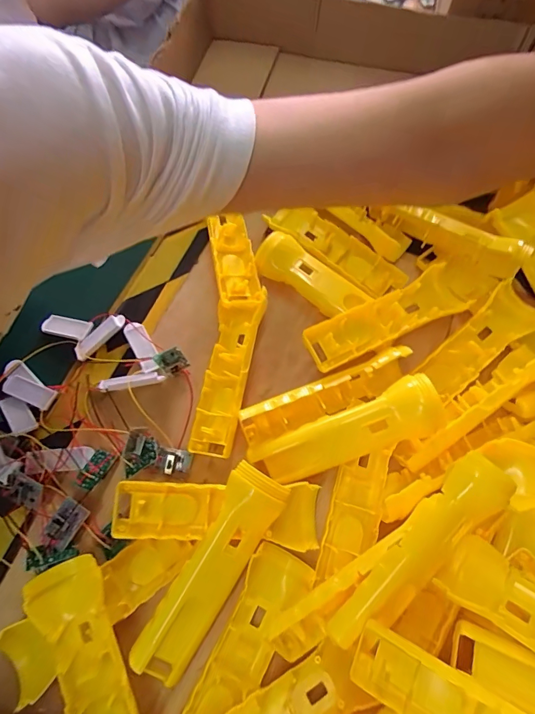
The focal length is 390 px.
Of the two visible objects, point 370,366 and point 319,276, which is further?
point 319,276

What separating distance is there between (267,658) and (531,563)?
0.205 meters

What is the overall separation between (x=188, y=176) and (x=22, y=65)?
3.26 inches

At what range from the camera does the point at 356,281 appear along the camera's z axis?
0.401 meters

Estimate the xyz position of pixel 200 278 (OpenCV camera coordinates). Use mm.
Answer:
(-72, -85, 421)

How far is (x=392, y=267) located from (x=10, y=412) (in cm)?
39.9

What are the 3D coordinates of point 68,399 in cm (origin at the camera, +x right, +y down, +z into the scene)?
(-18.8, 4.0, 37.0)

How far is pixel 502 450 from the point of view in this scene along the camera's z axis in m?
0.304

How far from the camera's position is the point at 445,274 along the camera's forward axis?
0.388 m

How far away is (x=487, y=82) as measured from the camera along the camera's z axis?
0.709 feet

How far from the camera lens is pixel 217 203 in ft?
0.768

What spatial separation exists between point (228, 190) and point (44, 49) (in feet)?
0.336

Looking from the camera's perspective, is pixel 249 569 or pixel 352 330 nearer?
pixel 249 569

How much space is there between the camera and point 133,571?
1.038 feet

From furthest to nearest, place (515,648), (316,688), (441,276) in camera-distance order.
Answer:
(441,276) → (316,688) → (515,648)

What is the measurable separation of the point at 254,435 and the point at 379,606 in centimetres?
16.1

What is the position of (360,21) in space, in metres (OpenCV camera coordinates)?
(0.119, -0.429, 0.499)

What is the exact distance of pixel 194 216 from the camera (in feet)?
0.801

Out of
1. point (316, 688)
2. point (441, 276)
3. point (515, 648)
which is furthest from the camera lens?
point (441, 276)

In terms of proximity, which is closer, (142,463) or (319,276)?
(142,463)

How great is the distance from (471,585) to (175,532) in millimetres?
221

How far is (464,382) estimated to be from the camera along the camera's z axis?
35.2 cm

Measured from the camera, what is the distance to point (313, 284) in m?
0.392
